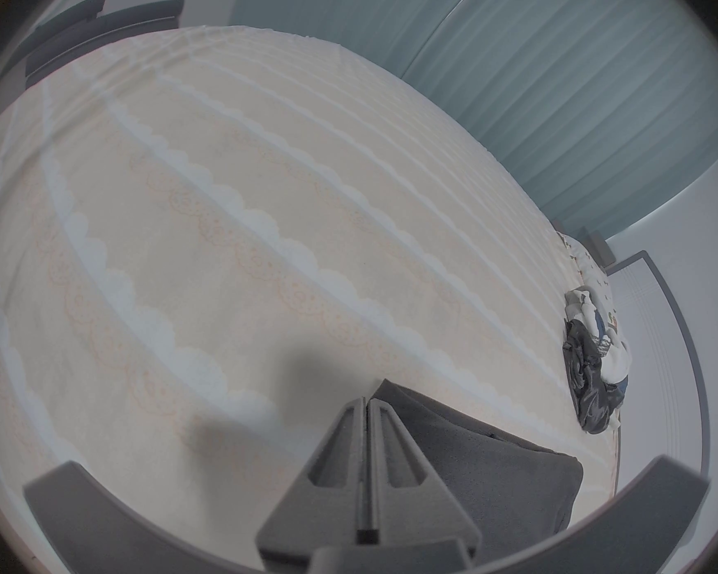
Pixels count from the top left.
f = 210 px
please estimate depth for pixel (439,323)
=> about 14.6cm
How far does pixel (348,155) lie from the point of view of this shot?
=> about 18.7cm
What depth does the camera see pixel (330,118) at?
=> about 21.0cm
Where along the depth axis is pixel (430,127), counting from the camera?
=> about 41.4cm
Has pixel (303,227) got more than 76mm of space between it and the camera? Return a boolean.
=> true
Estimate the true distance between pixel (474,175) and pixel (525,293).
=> about 27.7cm
